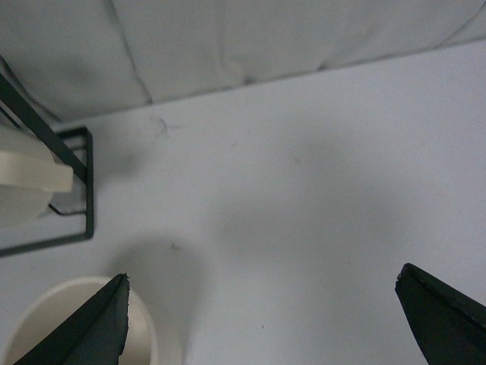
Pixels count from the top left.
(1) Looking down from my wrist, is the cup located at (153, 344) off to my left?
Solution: yes
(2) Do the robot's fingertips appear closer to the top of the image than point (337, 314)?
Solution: yes
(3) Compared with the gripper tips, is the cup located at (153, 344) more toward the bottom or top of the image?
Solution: bottom
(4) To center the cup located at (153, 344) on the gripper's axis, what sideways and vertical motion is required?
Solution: 4.6 cm to the left / 8.9 cm down
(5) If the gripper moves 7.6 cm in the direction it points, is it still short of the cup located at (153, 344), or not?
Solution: no
